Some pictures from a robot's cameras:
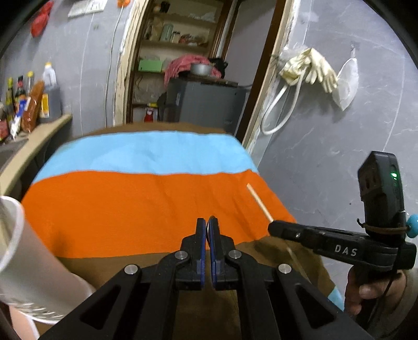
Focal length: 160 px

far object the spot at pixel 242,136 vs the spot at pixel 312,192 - The spot at pixel 242,136
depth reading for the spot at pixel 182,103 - 38.0 inches
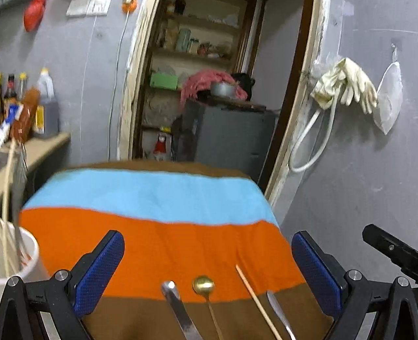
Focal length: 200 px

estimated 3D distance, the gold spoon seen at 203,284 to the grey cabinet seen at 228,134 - 40.5 inches
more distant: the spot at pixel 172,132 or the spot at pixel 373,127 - The spot at pixel 172,132
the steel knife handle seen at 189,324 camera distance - 7.1 inches
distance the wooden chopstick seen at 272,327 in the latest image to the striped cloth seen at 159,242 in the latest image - 8.1 inches
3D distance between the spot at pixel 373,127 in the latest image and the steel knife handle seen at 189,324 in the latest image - 31.5 inches
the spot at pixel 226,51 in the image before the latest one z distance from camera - 52.2 inches
